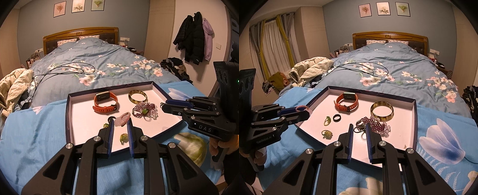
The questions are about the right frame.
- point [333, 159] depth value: 6.0 centimetres.
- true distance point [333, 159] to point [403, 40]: 221.7 centimetres.
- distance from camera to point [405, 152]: 6.5 centimetres.
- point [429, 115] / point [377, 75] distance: 51.7 centimetres.
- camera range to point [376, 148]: 7.7 centimetres.
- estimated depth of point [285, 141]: 18.5 centimetres.
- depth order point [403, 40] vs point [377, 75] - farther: Point [403, 40].
